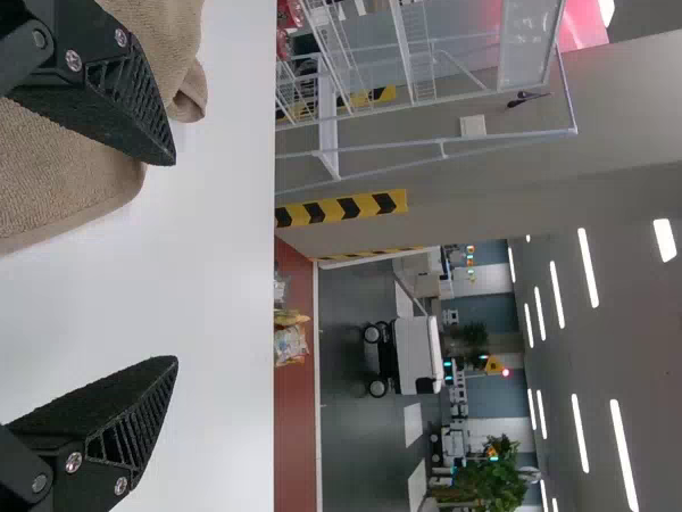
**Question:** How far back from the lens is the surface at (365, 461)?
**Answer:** 4.03 m.

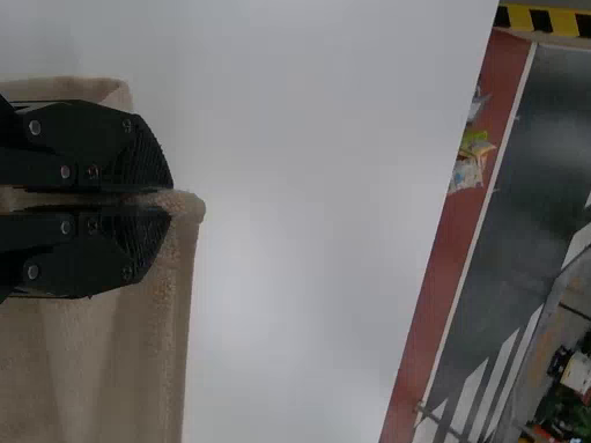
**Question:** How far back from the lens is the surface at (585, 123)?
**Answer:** 4.27 m.

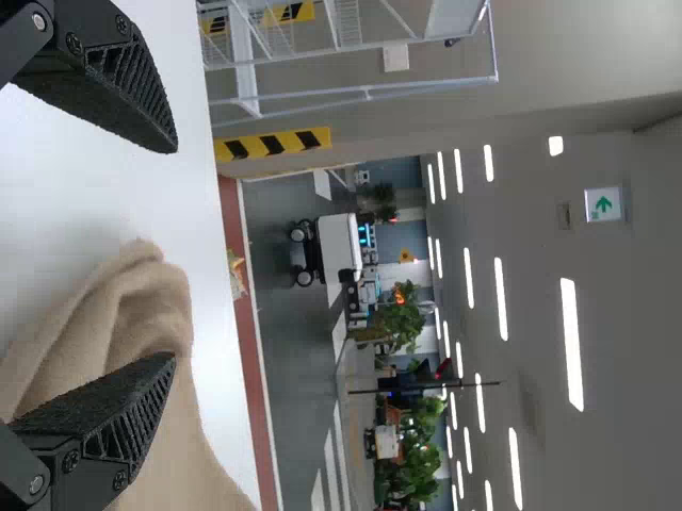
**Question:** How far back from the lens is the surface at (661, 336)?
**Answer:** 2.65 m.

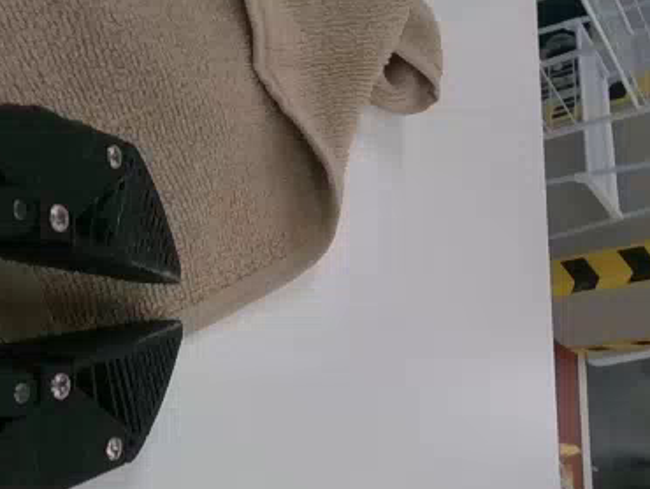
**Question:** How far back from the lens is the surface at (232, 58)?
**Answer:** 0.26 m.

